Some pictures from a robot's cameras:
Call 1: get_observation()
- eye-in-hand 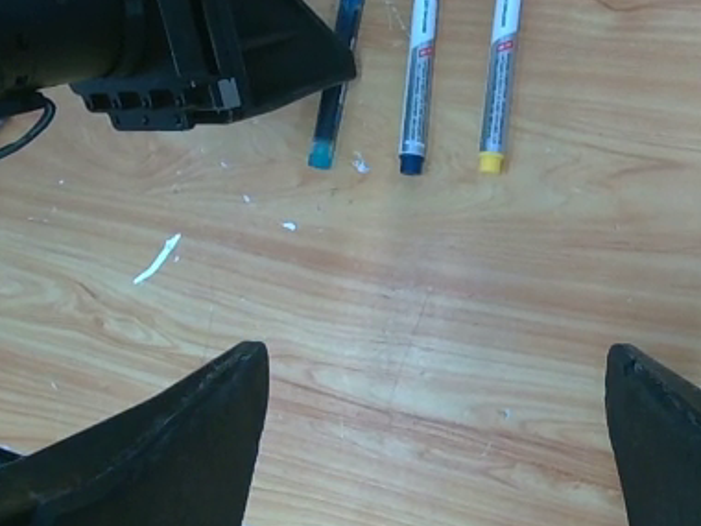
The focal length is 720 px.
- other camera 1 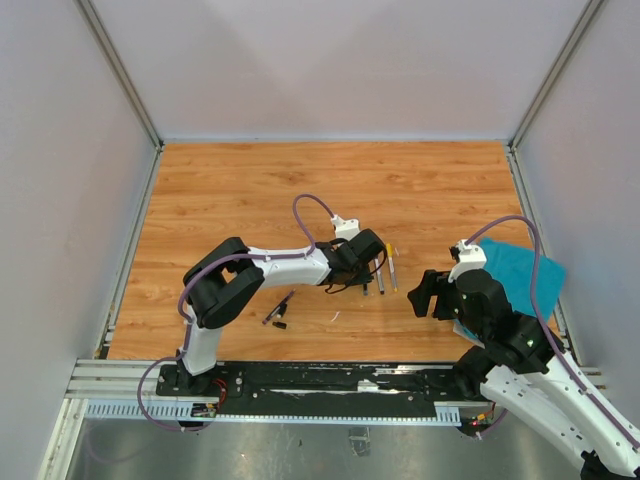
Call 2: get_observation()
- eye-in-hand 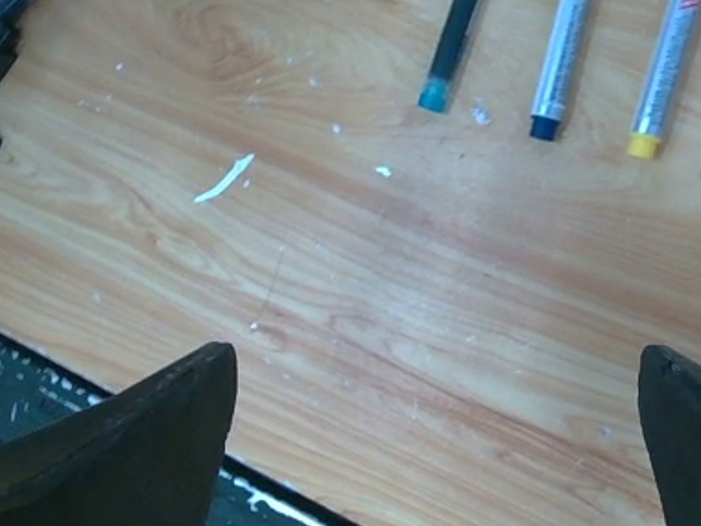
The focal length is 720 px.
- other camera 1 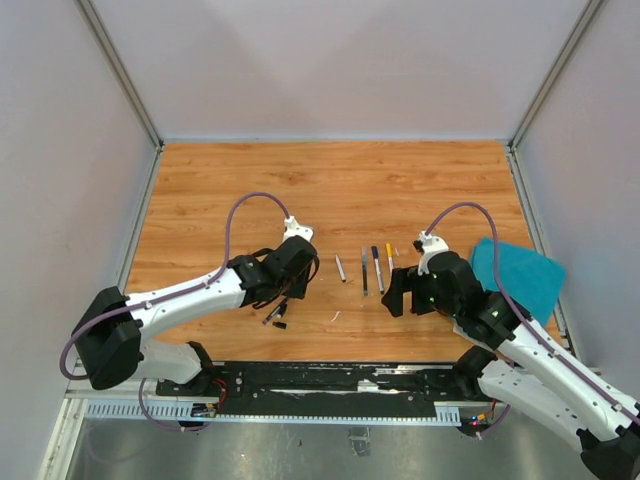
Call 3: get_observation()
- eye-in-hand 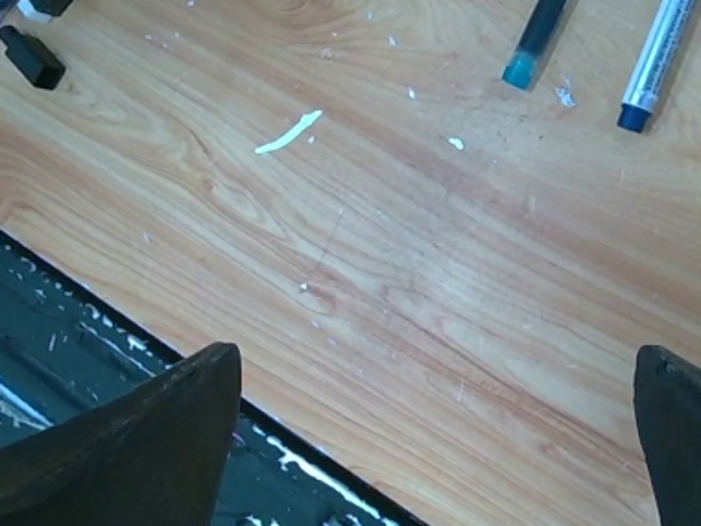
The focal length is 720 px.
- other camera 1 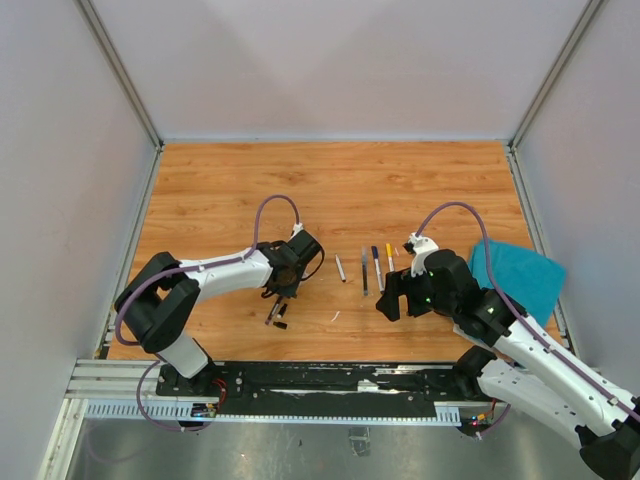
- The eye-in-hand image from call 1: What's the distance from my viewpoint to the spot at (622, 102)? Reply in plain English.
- From the lens, the spot at (622, 102) is about 27.5 centimeters away.
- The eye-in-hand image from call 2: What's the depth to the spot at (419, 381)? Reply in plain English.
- The distance between the lens and the spot at (419, 381) is 27.7 centimeters.
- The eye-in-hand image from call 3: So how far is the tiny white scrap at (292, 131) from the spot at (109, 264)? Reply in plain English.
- A string stretched from the tiny white scrap at (292, 131) to the spot at (109, 264) would measure 11.3 centimeters.
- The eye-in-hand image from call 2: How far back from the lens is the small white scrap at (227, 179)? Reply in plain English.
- The small white scrap at (227, 179) sits 30.8 centimeters from the camera.
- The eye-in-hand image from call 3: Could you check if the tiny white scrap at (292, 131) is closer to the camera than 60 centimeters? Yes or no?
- yes
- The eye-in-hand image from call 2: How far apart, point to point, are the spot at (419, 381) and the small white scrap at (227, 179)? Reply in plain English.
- A string stretched from the spot at (419, 381) to the small white scrap at (227, 179) would measure 11.5 centimeters.
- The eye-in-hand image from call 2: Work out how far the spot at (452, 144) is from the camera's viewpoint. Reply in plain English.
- The camera is separated from the spot at (452, 144) by 26.5 centimeters.
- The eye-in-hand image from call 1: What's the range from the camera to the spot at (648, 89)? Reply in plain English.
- The distance between the lens and the spot at (648, 89) is 27.2 centimeters.
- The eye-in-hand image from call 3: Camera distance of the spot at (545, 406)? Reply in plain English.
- The spot at (545, 406) has a depth from the camera of 25.5 centimeters.
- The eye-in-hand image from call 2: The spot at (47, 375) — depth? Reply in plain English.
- Measured from the camera, the spot at (47, 375) is 35.7 centimeters away.
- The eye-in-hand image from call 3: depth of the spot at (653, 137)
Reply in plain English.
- The spot at (653, 137) lies at roughly 23.1 centimeters from the camera.
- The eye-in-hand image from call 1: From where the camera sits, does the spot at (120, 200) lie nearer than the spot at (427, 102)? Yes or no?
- no
